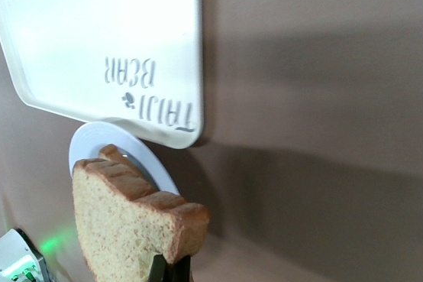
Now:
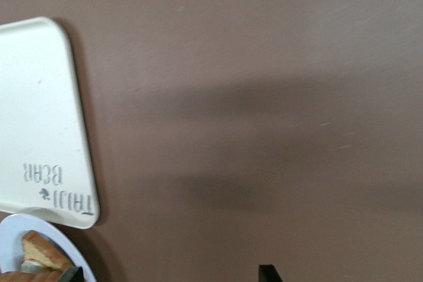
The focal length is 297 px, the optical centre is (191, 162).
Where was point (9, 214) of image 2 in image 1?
[85, 123]
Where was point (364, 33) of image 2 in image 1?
out of view
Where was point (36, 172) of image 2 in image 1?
[120, 69]
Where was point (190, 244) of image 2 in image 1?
[337, 186]
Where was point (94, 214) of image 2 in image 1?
[193, 130]
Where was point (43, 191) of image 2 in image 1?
[126, 96]
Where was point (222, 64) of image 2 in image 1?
out of view
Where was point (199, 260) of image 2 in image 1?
[346, 211]
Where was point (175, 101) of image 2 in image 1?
out of view
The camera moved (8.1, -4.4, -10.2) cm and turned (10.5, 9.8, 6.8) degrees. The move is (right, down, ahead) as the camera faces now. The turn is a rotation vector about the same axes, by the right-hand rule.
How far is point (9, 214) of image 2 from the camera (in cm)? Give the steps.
Same point in image 1: (85, 123)
Lens distortion: small
Corrected for the turn = (85, 123) rotated by (-10.5, -9.8, -6.8) degrees = (23, 194)
Parallax in y = 194 - 214 = -20 px
Pixels from centre = 194 - 162 = 32 px
Depth = (focal length * move down - pixels from centre * move ahead) / parallax = (297 * (-4.4) - 32 * (-10.2)) / (-20) = (-1306.8 - (-326.4)) / (-20) = -980.4 / (-20) = 49.0 cm
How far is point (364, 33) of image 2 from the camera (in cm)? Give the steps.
Same point in image 1: out of view, so can't triangulate
Estimated depth: about 21.7 cm
